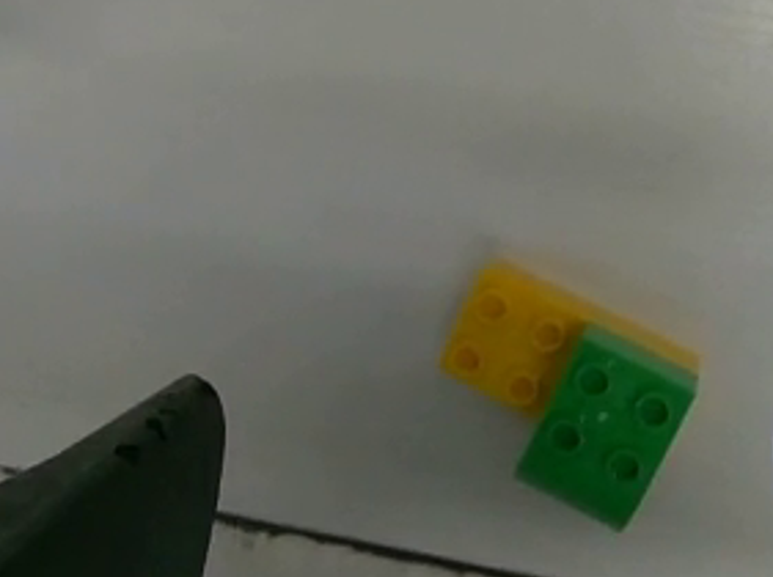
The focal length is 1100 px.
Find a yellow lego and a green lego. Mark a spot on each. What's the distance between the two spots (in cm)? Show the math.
Yellow lego: at (521, 322), depth: about 28.2 cm
Green lego: at (620, 405), depth: about 26.7 cm
Offset in the image plane: about 3.1 cm
Depth offset = 28.2 - 26.7 = 1.5 cm
Total distance = sqrt(offset in the image plane^2 + depth offset^2) = sqrt(3.1^2 + 1.5^2) = 3.4 cm
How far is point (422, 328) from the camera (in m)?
0.300
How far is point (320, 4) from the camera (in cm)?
29.8
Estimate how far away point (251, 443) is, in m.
0.312
